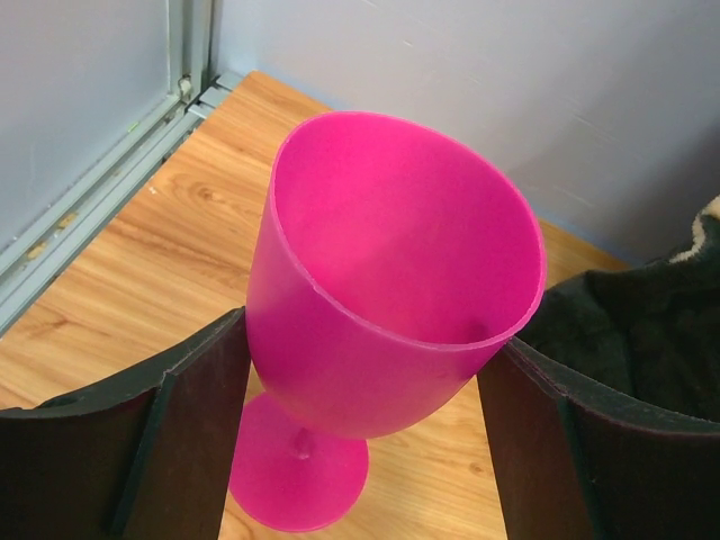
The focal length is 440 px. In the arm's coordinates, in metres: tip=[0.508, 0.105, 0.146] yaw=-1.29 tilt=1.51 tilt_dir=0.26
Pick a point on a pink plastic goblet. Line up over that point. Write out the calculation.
Pink plastic goblet: at (398, 263)
Going straight down, the gripper lands at: (290, 432)
Gap right in the picture ≈ 0.009 m
Gap up in the picture ≈ 0.024 m
Picture right, in the arm's axes = (cos(yaw), sin(yaw)) = (cos(-1.29), sin(-1.29)) = (0.277, -0.961)
Picture up, in the arm's axes = (-sin(yaw), cos(yaw)) = (0.961, 0.277)
Move = gap right * picture right + gap up * picture up = 0.009 * (0.277, -0.961) + 0.024 * (0.961, 0.277) = (0.026, -0.002) m
Goal = tip + move = (0.508, 0.105) + (0.026, -0.002) = (0.534, 0.103) m
Distance to move = sqrt(0.026^2 + (-0.002)^2) = 0.026 m
Lined up already (within 0.02 m)? 0.026 >= 0.02, so no
